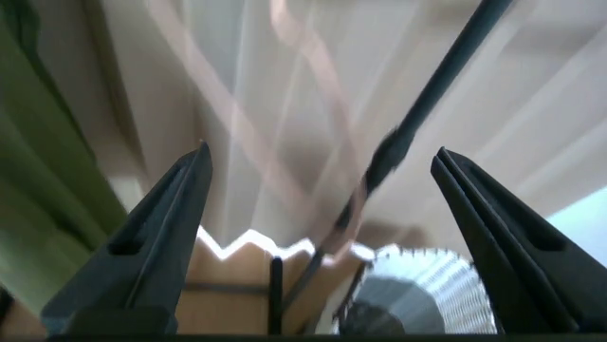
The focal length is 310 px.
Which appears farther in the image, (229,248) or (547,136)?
(229,248)

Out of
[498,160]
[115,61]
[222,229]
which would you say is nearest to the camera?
[115,61]

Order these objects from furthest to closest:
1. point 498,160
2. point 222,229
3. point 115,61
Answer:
point 222,229, point 498,160, point 115,61

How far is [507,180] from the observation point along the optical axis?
2.622ft

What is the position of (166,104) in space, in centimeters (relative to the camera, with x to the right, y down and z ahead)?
(-27.1, -13.5, 60.6)

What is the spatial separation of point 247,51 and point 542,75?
1.746 ft

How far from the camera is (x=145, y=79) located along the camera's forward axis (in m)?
0.557

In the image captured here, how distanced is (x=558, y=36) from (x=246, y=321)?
982 mm

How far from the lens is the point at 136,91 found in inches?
22.74

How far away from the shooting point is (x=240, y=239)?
3.426ft

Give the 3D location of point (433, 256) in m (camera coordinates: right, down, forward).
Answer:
(0.319, 0.206, 0.750)

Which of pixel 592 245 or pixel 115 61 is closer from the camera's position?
pixel 115 61

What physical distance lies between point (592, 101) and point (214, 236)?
1057mm

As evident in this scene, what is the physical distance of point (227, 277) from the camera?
951mm

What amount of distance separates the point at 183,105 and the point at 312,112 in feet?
0.859

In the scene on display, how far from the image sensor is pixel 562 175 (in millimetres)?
760

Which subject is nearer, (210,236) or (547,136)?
(547,136)

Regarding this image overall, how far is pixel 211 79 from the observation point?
0.565m

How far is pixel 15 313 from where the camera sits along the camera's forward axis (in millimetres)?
756

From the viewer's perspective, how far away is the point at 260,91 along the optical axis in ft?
1.962

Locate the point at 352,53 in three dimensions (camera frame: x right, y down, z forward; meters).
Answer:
(0.087, -0.211, 0.547)

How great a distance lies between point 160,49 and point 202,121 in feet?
0.552

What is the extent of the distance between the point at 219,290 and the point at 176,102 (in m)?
0.589
